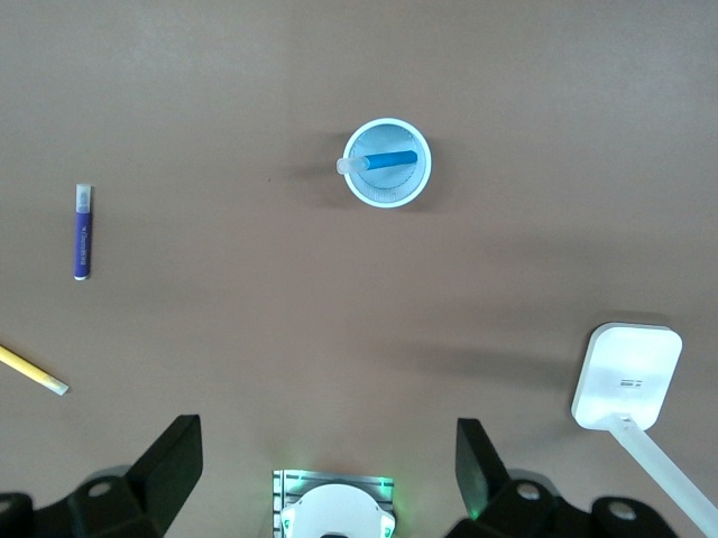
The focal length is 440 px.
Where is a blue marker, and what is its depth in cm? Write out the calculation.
Location: (83, 215)
Endpoints: (82, 279), (84, 184)
Size in pixels = √((84 − 82)² + (279 − 184)²) = 95 px
True size ≈ 13.0 cm
Distance from the camera = focal length × true size / size in pixels = 440 × 13.0 / 95 = 60.2 cm
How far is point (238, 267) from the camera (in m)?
0.587
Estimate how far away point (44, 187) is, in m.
0.559
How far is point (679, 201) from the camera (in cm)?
53.8
